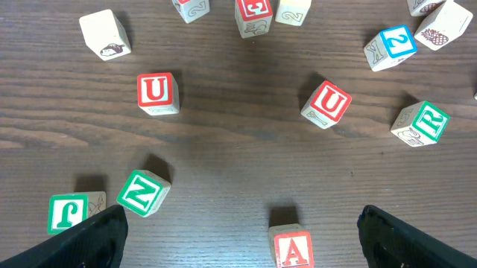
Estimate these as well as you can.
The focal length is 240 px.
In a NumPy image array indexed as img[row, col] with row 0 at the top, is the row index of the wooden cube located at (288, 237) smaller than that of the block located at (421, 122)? no
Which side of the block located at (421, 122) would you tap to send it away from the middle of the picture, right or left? left
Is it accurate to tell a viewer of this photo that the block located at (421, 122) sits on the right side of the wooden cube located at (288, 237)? yes
